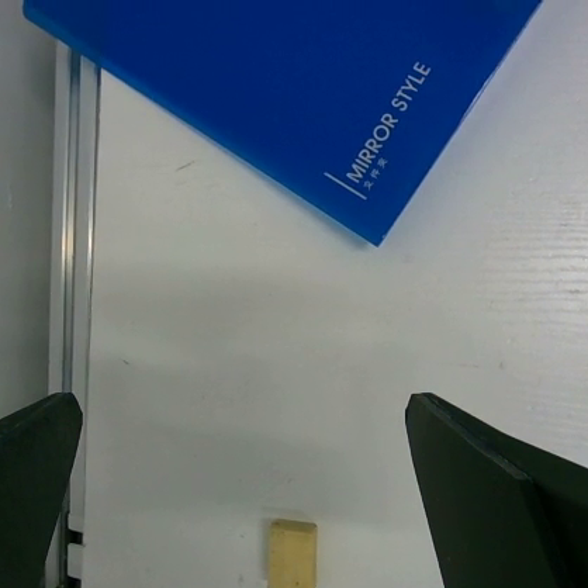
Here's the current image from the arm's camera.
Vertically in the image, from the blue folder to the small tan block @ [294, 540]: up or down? Down
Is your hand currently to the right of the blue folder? No
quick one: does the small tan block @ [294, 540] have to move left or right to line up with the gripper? Left
